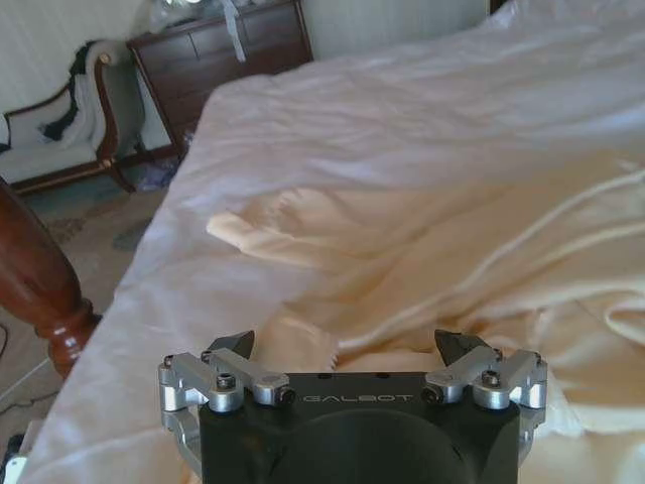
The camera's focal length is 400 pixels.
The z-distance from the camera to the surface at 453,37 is 136 centimeters.
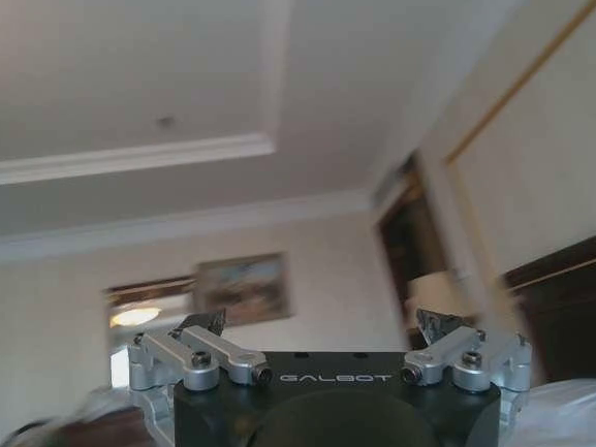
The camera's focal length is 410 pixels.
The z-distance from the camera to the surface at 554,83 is 168 centimeters.
